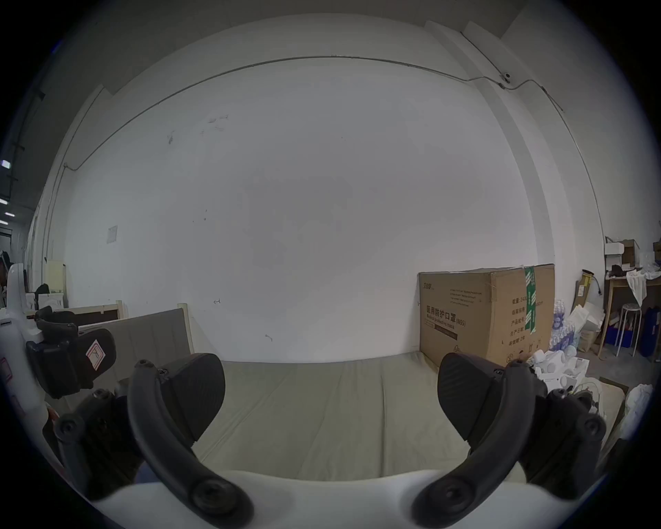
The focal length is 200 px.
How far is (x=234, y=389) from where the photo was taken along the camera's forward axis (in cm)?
72.4

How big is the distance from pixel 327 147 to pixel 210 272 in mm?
1118

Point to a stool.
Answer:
(630, 307)

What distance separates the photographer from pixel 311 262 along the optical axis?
3.641 ft

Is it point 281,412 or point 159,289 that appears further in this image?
point 159,289

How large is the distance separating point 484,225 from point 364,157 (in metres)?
1.00

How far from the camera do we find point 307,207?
1.13 meters

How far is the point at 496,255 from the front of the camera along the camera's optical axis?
43.98 inches

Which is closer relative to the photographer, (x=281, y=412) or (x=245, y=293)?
(x=281, y=412)

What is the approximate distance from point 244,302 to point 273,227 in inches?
18.92

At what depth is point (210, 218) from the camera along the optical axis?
1.12m

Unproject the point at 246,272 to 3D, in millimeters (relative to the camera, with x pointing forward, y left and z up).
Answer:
(1103, 503, -44)

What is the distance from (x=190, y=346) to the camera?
103.0 cm

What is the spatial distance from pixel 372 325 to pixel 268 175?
1136 millimetres

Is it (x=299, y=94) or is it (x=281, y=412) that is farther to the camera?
(x=299, y=94)

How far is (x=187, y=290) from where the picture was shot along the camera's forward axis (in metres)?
1.09

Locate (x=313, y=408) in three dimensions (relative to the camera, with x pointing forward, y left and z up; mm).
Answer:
(621, 66, -553)

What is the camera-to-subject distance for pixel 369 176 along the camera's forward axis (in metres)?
1.14
